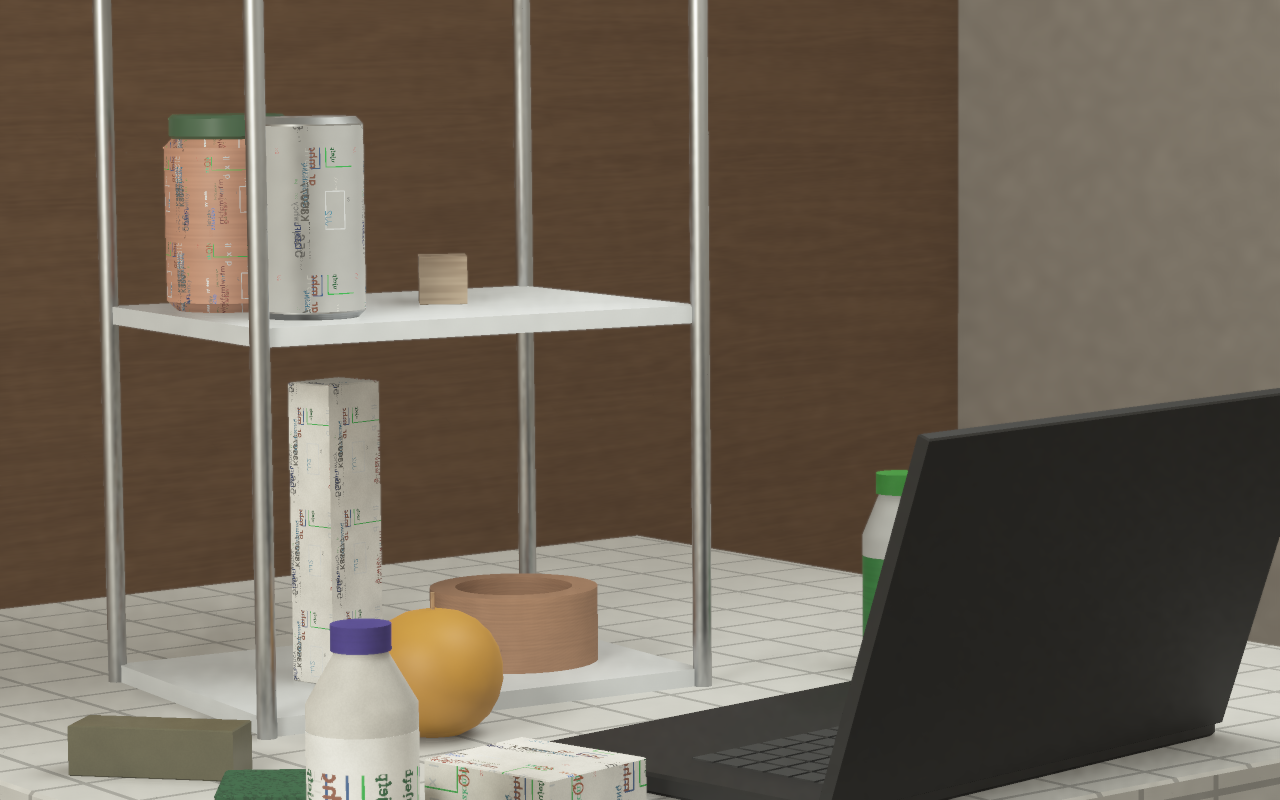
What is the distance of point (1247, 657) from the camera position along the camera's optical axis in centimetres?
232.3

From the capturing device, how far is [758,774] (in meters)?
1.907

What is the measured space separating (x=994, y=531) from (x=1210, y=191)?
4206 mm

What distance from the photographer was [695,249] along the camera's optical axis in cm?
220.5

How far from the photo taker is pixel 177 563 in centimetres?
514.4

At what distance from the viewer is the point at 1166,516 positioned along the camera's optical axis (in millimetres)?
1933

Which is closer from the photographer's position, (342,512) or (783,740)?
(783,740)

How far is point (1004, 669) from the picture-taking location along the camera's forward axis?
6.176 feet

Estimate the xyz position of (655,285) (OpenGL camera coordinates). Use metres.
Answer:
(0.026, 0.189, -5.803)

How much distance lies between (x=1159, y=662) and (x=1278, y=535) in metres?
0.108

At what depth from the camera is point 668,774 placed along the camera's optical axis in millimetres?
1909

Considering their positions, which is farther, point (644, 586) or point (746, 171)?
point (746, 171)

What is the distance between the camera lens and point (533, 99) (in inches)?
219.79

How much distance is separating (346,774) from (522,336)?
2.466 feet

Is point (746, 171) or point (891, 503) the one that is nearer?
point (891, 503)

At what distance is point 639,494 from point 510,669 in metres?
3.588

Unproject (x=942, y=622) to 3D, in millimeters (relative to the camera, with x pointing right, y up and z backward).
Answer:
(157, -116, -1824)
